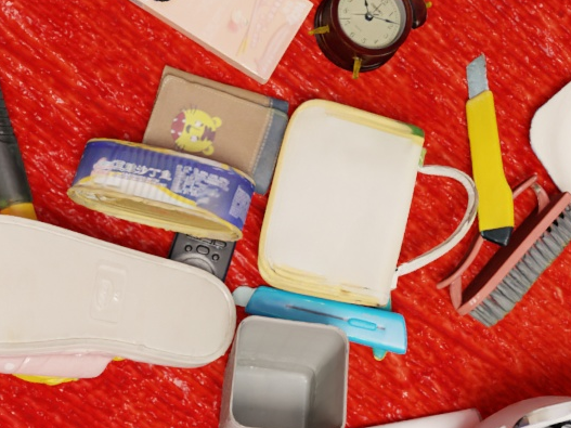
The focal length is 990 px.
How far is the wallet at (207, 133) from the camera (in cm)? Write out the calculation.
Edge pixels: (151, 111), (279, 149)
Real size across the view ≈ 11.5 cm
Apparent size = √((279 − 151)² + (149 − 111)²) = 134 px
Depth = focal length × real size / apparent size = 990 × 11.5 / 134 = 85.0 cm
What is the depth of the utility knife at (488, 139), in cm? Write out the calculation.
Edge pixels: (478, 56), (498, 244)
Real size across the view ≈ 17.3 cm
Apparent size = √((498 − 478)² + (244 − 56)²) = 189 px
Depth = focal length × real size / apparent size = 990 × 17.3 / 189 = 90.6 cm
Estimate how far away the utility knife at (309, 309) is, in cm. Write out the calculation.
Edge pixels: (235, 289), (407, 346)
Real size across the view ≈ 15.8 cm
Apparent size = √((407 − 235)² + (346 − 289)²) = 181 px
Depth = focal length × real size / apparent size = 990 × 15.8 / 181 = 86.4 cm
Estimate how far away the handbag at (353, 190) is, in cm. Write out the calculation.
Edge pixels: (274, 172), (470, 226)
Real size across the view ≈ 17.7 cm
Apparent size = √((470 − 274)² + (226 − 172)²) = 203 px
Depth = focal length × real size / apparent size = 990 × 17.7 / 203 = 86.3 cm
